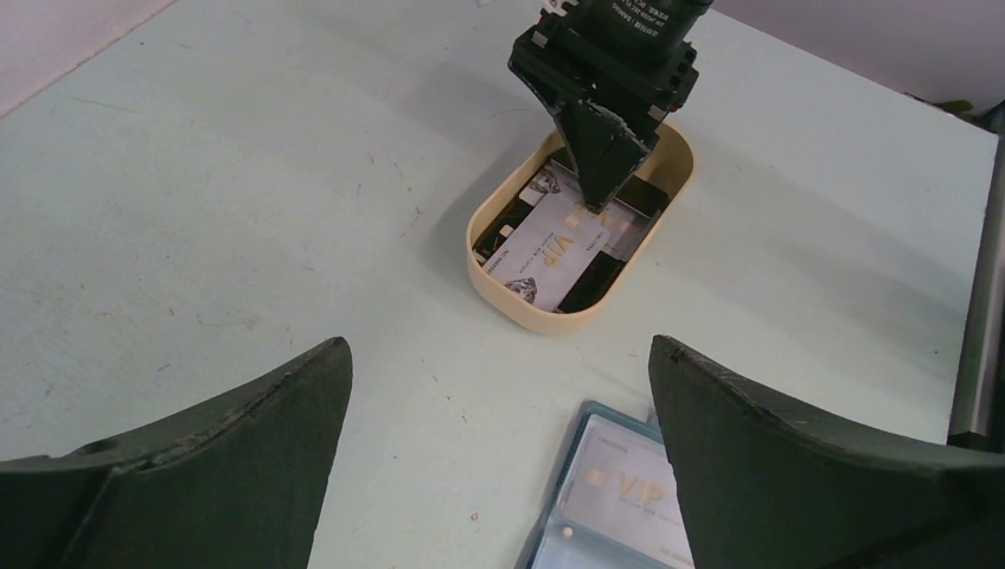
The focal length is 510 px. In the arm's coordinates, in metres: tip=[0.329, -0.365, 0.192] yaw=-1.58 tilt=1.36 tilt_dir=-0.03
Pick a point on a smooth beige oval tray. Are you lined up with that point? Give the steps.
Smooth beige oval tray: at (667, 168)
Spot straight below the gripper: (479, 452)
Error right in the picture ≈ 0.139 m
Error up in the picture ≈ 0.205 m
Picture right, in the arm's axes = (cos(yaw), sin(yaw)) = (cos(-1.58), sin(-1.58)) = (-0.009, -1.000)
Picture up, in the arm's axes = (-sin(yaw), cos(yaw)) = (1.000, -0.009)
Move = error right × picture right + error up × picture up = 0.139 × (-0.009, -1.000) + 0.205 × (1.000, -0.009) = (0.204, -0.141) m
Target = tip + move = (0.329, -0.365) + (0.204, -0.141) = (0.533, -0.506) m
Length of the move = √(0.204² + (-0.141)²) = 0.248 m
Lined up (within 0.02 m)? 0.248 ≥ 0.02, so no
